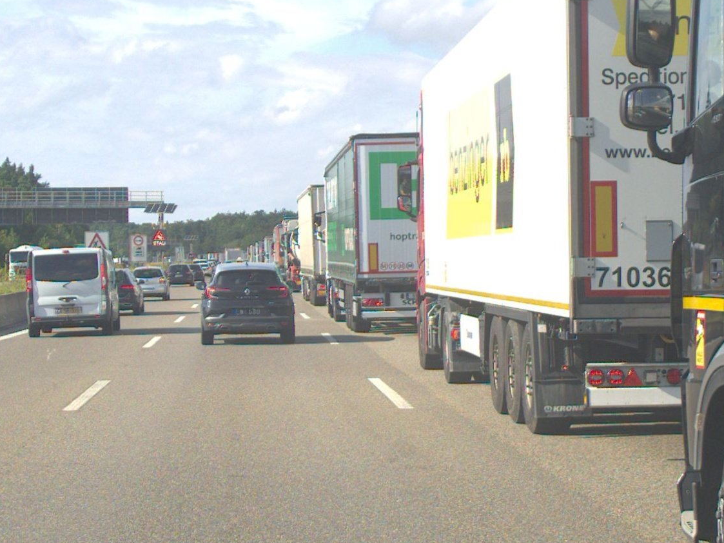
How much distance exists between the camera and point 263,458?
17.3 m

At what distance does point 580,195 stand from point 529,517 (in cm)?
410

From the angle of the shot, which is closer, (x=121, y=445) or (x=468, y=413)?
(x=121, y=445)

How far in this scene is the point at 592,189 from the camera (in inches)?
652

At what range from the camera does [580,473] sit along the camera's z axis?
52.5 feet

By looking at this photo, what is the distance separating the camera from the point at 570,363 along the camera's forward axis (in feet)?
62.7

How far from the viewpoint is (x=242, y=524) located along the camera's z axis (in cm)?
1290

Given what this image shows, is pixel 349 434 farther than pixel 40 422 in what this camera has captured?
No

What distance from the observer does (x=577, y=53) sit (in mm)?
16751

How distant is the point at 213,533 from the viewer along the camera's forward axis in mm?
12466

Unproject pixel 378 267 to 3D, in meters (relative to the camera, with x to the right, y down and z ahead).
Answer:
(0.32, -0.08, 44.23)

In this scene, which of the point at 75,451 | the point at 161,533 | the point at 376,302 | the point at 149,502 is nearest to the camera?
the point at 161,533

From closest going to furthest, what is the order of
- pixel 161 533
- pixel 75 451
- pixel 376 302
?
pixel 161 533 → pixel 75 451 → pixel 376 302

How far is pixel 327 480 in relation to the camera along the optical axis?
1559 cm

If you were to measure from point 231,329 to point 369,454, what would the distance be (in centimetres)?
2395

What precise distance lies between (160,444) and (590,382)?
13.2ft

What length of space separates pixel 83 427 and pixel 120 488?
17.9 ft

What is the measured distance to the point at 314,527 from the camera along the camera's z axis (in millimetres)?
12571

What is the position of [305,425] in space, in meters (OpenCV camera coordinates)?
(-0.53, 1.43, 20.61)

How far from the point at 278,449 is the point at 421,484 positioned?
2990 mm

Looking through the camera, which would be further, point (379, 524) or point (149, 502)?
point (149, 502)

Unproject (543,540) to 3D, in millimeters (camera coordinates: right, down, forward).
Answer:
(992, 1456, 12088)

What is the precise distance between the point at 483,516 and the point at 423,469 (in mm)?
3008
